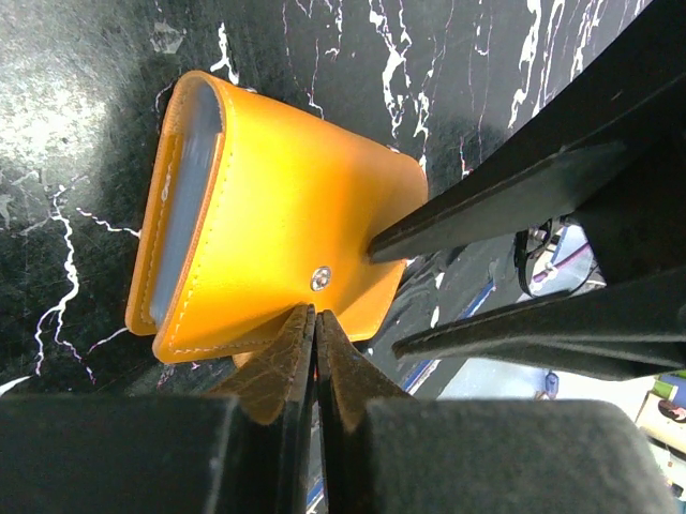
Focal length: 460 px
depth of the orange-tan leather card holder seen at (292, 214)
A. 19.3 cm
B. 12.5 cm
C. 29.6 cm
-> B.
depth of the spot at pixel (394, 100)
A. 19.6 cm
B. 28.3 cm
-> A.
depth of the glossy black white-veined tabletop seen at (34, 129)
A. 9.6 cm
B. 18.4 cm
-> A.
